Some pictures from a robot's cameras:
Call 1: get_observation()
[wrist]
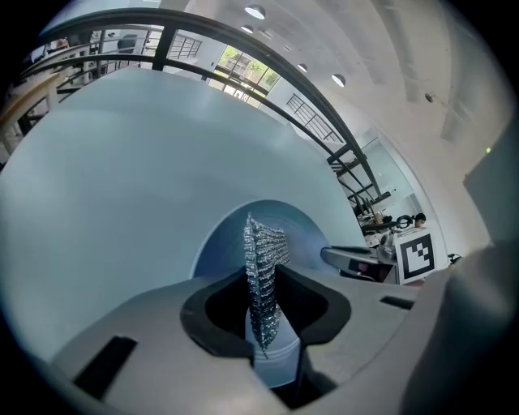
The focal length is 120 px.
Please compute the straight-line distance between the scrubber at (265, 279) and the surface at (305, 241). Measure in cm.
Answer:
Roughly 16.8 centimetres.
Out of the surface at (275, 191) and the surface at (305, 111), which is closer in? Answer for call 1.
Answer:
The surface at (275, 191).
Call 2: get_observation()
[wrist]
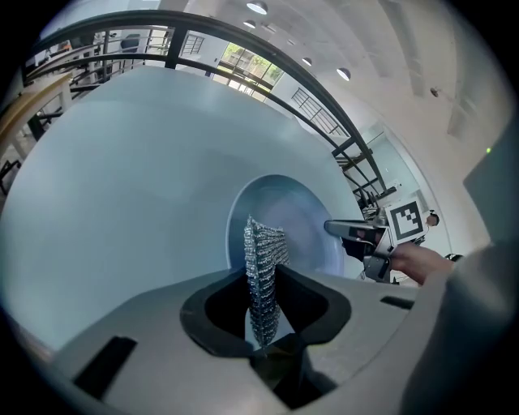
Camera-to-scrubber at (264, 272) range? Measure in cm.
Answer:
Roughly 7.6 centimetres.
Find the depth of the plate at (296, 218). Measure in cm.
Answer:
Roughly 24.0 centimetres.
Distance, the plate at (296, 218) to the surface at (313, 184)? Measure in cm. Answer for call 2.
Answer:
Roughly 18.8 centimetres.
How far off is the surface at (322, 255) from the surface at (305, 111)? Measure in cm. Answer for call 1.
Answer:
Roughly 643.2 centimetres.
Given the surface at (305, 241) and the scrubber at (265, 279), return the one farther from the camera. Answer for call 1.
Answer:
The surface at (305, 241).
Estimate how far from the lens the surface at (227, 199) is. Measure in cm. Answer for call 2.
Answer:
Roughly 18.1 centimetres.
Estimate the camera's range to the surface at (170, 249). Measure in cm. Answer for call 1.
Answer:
Roughly 11.0 centimetres.
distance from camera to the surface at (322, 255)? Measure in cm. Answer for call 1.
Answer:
Roughly 21.1 centimetres.
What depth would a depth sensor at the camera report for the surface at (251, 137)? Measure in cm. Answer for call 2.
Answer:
Roughly 28.9 centimetres.
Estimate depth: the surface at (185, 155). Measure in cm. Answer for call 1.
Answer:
Roughly 16.9 centimetres.
